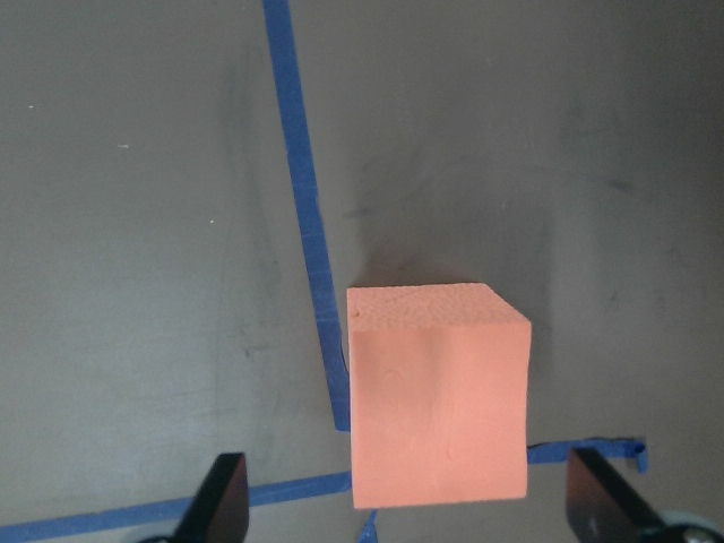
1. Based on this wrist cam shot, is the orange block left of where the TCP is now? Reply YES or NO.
NO
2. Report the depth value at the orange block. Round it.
Approximately 0.17 m
